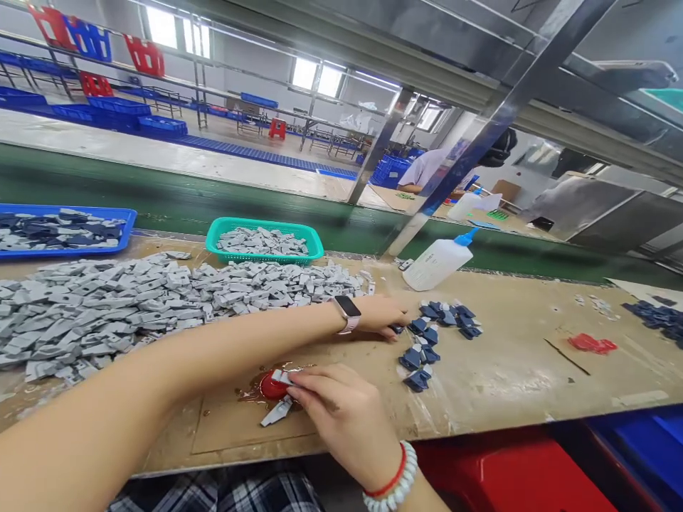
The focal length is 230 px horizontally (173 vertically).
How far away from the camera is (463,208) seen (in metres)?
1.124

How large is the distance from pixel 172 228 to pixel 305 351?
434 mm

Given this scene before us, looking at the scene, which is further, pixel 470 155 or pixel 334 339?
pixel 470 155

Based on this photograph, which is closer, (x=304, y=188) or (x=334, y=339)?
(x=334, y=339)

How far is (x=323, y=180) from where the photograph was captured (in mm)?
1092

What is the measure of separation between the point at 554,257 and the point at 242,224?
207.6 cm

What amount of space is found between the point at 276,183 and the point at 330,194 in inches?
8.55

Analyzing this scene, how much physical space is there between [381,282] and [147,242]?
48.5cm

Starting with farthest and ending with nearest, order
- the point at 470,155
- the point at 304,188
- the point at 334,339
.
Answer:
the point at 304,188
the point at 470,155
the point at 334,339

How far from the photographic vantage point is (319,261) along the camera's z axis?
0.505 m

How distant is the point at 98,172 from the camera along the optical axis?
60.9 cm

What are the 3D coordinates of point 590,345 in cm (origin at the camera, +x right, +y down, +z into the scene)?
(55.7, 26.5, 53.3)

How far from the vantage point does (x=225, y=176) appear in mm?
783

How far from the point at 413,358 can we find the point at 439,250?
0.870 feet

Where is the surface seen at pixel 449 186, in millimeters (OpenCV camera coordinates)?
(196, -168, 433)

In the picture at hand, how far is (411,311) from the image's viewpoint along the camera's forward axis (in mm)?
457

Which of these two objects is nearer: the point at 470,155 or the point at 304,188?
the point at 470,155

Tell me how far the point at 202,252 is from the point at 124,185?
45.7 cm

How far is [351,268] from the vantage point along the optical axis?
0.524 meters

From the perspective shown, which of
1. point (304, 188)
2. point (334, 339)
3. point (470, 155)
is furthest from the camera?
point (304, 188)

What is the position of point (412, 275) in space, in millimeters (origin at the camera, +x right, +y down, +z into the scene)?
(159, 58, 519)

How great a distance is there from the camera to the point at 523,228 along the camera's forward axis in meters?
1.464

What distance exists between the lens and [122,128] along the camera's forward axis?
9.061 feet
